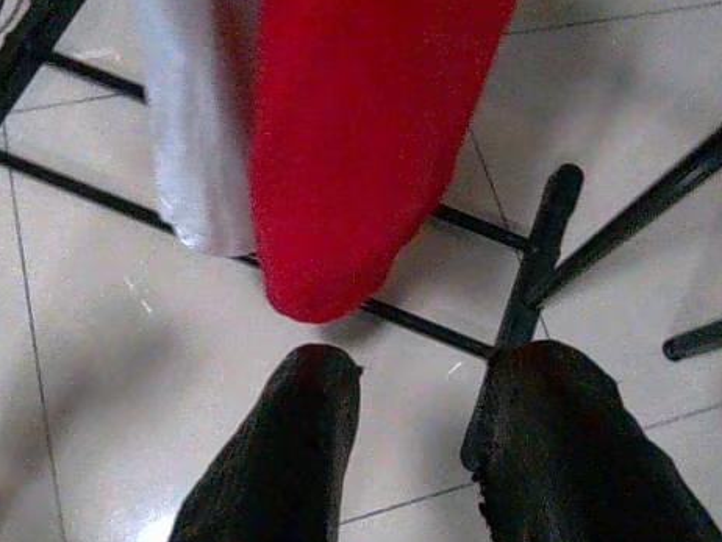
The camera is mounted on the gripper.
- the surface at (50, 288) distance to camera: 73 centimetres
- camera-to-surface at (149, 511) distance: 65 centimetres
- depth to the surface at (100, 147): 79 centimetres
